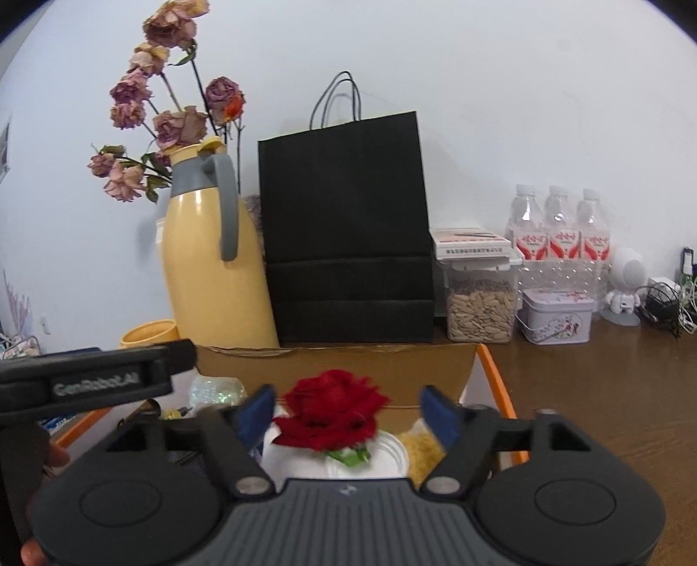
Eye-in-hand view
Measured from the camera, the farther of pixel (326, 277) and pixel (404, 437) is pixel (326, 277).
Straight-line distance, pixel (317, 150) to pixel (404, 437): 402 millimeters.
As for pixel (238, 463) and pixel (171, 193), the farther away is pixel (171, 193).
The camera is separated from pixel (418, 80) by 439 millimeters.
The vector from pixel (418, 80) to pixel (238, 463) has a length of 591 millimeters.
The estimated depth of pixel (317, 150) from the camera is 429 millimeters.
